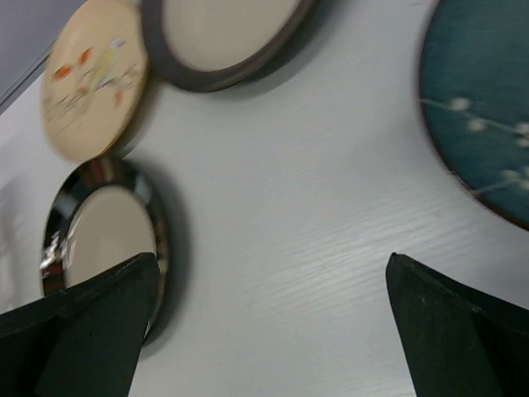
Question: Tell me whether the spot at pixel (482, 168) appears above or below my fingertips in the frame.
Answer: above

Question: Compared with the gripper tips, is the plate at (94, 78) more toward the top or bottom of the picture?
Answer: top

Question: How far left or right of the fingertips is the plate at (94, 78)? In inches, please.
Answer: left 8.4

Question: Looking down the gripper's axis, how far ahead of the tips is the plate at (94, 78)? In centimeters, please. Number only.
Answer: 33.3

